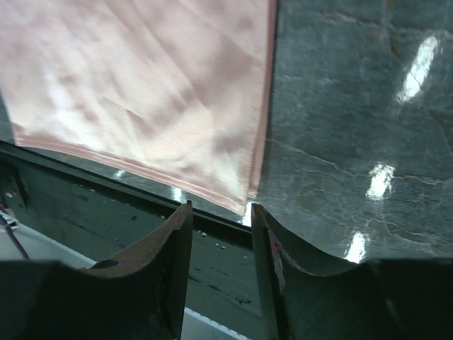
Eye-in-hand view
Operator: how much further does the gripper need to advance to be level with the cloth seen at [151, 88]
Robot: approximately 8.6 centimetres
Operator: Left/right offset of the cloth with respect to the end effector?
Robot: left 4.8 centimetres
